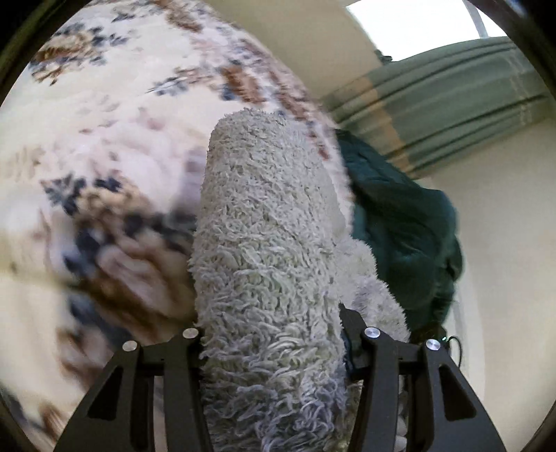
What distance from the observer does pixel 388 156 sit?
124.8 centimetres

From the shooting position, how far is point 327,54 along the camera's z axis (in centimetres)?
83.3

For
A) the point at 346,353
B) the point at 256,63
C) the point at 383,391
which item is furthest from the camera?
the point at 256,63

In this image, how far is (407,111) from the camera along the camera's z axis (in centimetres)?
97.0

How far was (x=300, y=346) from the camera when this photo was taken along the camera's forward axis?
0.07 meters

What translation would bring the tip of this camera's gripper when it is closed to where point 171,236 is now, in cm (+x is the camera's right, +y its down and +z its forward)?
(-10.5, -3.4, 6.4)

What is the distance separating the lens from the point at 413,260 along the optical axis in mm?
555

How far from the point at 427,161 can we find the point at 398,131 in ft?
1.18

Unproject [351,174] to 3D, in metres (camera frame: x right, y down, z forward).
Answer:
(0.280, -0.236, 0.764)

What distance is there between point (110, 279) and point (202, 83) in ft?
1.10

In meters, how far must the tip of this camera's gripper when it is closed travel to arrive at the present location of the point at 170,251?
0.12

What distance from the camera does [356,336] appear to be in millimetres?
80

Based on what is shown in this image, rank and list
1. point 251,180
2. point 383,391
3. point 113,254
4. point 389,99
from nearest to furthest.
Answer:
point 383,391 < point 251,180 < point 113,254 < point 389,99

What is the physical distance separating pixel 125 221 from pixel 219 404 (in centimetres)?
18.0

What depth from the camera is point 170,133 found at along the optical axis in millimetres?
203

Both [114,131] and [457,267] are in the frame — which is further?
[457,267]

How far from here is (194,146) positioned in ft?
0.74

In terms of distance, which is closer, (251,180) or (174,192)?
(251,180)

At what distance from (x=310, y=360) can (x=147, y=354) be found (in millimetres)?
66

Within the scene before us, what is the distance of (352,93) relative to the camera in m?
0.95

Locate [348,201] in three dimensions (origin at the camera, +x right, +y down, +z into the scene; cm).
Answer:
(21.7, -10.4, 63.4)

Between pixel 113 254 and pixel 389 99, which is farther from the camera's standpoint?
pixel 389 99

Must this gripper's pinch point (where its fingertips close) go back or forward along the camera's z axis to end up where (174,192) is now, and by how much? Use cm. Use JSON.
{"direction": "forward", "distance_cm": 6.9}

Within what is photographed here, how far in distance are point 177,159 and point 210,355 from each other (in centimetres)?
20.4

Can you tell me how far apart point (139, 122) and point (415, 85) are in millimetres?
1364

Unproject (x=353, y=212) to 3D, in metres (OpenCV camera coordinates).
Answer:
(0.241, -0.074, 0.648)

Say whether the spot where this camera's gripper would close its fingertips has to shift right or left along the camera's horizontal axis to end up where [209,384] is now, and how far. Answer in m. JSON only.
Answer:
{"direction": "left", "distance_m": 0.026}
